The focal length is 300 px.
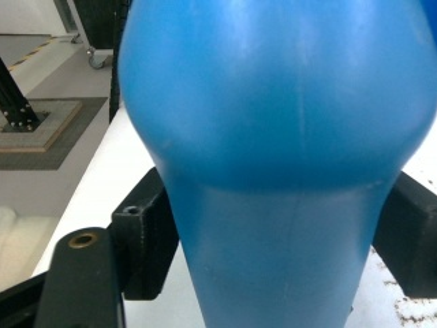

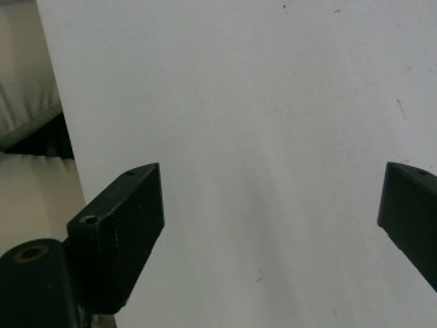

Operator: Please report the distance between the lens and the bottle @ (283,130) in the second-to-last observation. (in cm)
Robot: approx. 4.0 cm
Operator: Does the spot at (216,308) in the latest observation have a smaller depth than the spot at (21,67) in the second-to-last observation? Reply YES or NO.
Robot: YES
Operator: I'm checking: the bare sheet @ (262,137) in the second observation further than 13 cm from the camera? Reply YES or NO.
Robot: YES
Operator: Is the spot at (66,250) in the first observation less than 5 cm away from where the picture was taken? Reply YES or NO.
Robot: NO
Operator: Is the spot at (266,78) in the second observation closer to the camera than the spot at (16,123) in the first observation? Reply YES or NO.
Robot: YES
